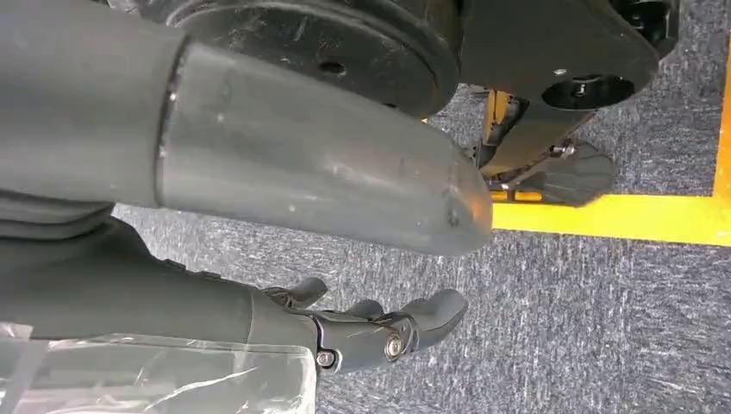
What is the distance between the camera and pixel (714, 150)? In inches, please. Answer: Approximately 17.9 inches.
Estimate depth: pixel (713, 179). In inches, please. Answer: About 17.7 inches from the camera.
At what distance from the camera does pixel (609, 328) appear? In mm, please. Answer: 489 millimetres.
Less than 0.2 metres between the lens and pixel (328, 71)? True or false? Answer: true
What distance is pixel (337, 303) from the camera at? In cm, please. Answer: Around 72.9 centimetres.
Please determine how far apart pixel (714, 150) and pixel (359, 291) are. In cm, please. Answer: Looks like 55.6 centimetres.
